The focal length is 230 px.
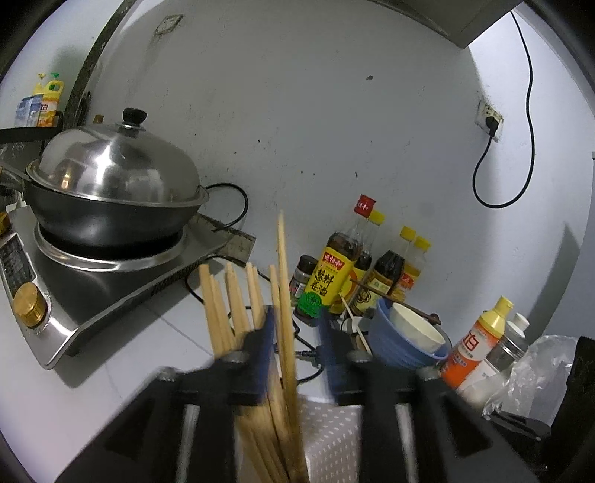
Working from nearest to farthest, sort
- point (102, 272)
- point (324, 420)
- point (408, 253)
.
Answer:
point (324, 420) → point (102, 272) → point (408, 253)

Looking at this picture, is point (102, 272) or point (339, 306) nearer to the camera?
point (102, 272)

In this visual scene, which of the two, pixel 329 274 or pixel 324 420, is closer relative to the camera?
pixel 324 420

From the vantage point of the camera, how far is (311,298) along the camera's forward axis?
1.372 ft

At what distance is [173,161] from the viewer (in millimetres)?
257

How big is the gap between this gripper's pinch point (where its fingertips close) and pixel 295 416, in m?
0.069

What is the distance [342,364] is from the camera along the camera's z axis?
3.04 inches

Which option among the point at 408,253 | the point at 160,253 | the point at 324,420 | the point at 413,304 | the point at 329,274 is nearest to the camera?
the point at 324,420

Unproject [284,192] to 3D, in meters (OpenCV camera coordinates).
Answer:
(-0.022, -0.137, 0.494)

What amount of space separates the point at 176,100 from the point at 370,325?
2.313ft

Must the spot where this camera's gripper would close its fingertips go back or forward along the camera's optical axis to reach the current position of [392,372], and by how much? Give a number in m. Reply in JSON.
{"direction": "back", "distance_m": 0.058}

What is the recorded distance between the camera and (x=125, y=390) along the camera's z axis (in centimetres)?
16.1

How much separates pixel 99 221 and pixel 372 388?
0.855 ft

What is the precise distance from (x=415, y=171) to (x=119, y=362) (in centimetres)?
62.3

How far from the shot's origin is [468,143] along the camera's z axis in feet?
1.279

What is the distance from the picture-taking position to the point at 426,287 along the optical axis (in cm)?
50.4

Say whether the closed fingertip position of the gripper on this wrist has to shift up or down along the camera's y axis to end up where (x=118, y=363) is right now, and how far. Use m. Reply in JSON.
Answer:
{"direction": "down", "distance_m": 0.093}

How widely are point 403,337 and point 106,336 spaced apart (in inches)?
15.83

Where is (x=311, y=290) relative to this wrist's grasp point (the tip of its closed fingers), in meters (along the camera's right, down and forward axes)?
(0.031, 0.033, 0.286)

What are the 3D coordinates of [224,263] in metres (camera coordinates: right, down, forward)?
(-0.164, 0.023, 0.518)

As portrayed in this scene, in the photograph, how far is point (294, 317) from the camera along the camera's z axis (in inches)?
17.28

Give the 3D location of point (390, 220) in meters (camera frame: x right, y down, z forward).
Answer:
(0.215, -0.075, 0.477)

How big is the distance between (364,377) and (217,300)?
7.5 cm

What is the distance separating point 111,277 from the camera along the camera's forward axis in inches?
7.86

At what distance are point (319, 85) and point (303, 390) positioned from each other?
0.588 meters

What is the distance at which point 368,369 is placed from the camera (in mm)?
72

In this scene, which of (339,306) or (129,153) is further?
(339,306)
